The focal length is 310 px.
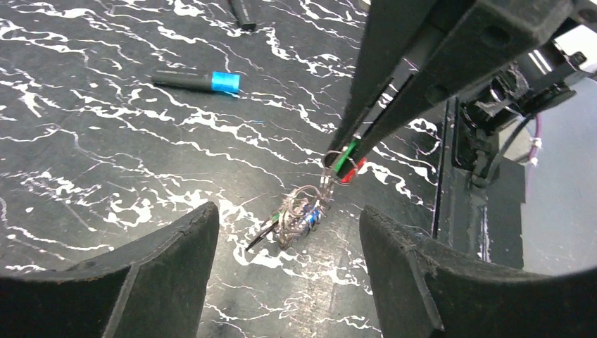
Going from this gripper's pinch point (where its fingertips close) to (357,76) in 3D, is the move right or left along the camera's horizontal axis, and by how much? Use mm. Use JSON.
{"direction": "right", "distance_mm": 31}

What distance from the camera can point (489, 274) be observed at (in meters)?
0.062

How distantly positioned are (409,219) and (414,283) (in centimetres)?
30.9

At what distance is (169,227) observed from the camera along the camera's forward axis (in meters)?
0.107

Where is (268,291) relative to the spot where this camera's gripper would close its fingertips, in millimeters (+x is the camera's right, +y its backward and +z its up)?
(-22, -153, -102)

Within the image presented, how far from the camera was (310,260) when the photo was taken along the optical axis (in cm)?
32.5

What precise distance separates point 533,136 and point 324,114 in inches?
13.62

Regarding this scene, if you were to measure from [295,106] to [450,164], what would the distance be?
229 mm

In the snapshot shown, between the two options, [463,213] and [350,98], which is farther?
[463,213]

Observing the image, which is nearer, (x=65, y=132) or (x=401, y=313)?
(x=401, y=313)

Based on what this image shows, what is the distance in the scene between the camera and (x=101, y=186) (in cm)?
31.0

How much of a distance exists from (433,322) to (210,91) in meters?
0.369

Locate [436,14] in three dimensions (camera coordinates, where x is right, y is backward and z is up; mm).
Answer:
(50, -106, 55)

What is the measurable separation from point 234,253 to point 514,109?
39.1 cm

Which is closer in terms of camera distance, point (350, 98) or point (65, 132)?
point (350, 98)

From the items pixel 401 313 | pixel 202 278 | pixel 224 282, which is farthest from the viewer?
pixel 224 282

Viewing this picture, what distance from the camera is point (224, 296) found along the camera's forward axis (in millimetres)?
293

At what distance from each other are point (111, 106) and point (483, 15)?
1.226ft

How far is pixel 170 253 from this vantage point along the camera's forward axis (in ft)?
0.297

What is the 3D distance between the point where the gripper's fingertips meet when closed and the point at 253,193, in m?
0.197

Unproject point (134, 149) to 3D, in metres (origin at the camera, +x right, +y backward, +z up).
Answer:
(-0.174, -0.334, 0.025)

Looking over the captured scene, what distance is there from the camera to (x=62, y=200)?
297 mm

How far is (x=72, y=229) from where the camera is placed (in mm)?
288

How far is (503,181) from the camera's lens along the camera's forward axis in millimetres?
426

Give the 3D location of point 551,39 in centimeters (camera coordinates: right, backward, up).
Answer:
(28.2, -32.8, 14.4)

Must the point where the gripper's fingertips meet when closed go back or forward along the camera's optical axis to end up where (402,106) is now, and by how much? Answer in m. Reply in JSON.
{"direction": "back", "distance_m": 0.019}

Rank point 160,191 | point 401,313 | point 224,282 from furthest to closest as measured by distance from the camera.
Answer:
1. point 160,191
2. point 224,282
3. point 401,313
